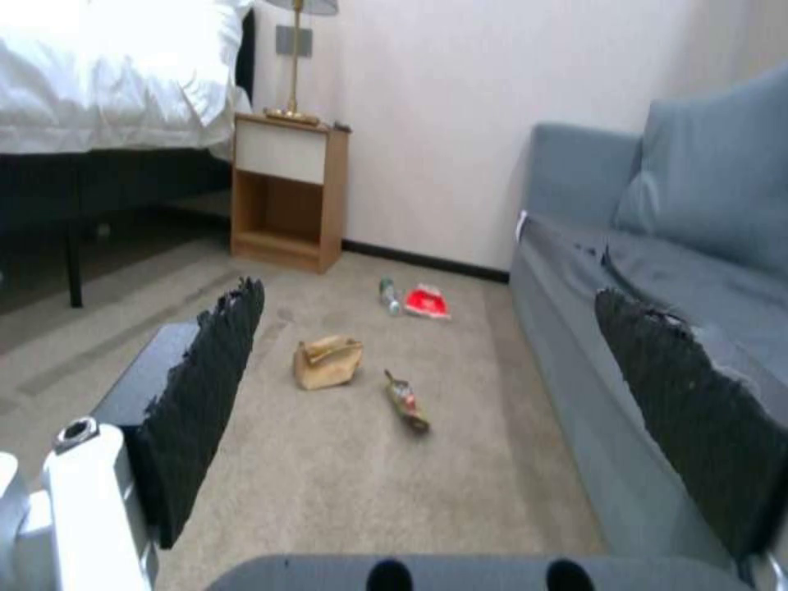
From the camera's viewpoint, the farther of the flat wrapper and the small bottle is the small bottle.
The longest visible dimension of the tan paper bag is 16.9 cm.
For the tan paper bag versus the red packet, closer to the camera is the tan paper bag.
